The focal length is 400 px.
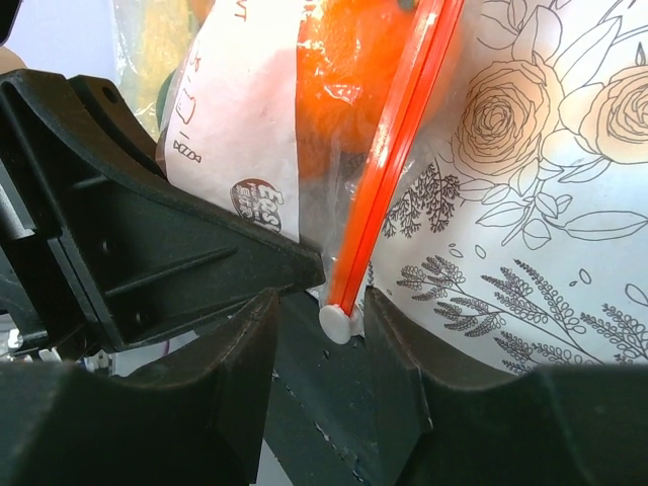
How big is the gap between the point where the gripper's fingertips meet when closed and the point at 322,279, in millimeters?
7

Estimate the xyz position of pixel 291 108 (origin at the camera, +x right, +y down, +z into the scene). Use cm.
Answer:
(-1.0, -4.2, 12.0)

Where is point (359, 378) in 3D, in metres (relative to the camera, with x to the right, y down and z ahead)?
(0.018, 0.066, 0.200)

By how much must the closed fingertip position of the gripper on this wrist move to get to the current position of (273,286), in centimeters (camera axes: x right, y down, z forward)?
(-1.8, -0.5, 0.1)

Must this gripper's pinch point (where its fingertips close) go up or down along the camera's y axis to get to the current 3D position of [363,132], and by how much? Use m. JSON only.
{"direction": "up", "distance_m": 0.053}

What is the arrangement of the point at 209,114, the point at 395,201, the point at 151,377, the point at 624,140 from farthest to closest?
the point at 395,201
the point at 209,114
the point at 624,140
the point at 151,377

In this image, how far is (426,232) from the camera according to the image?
0.531ft

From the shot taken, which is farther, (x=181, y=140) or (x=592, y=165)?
(x=181, y=140)

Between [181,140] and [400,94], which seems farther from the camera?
[181,140]

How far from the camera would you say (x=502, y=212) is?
0.445 ft

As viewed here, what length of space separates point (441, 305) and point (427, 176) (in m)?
0.052

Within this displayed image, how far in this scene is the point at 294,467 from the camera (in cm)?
24.9

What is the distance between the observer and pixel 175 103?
0.440 feet

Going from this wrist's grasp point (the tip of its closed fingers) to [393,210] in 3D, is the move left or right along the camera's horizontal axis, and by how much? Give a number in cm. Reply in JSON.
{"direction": "right", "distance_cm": 3.2}

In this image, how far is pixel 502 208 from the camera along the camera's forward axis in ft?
0.445

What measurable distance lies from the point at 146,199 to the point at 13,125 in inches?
1.72

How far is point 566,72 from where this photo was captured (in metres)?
0.118

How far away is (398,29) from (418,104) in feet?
0.066

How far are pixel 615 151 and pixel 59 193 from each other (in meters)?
0.170

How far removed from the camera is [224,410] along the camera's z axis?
72 mm

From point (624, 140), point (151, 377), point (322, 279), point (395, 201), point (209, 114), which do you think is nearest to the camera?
point (151, 377)

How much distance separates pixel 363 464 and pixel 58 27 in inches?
26.62

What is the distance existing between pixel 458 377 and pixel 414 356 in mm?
15

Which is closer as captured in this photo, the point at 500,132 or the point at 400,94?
the point at 400,94

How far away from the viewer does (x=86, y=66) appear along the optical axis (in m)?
0.583

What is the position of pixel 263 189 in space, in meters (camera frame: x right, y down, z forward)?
(-0.021, -0.020, 0.139)

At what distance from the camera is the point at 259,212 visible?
0.144 meters
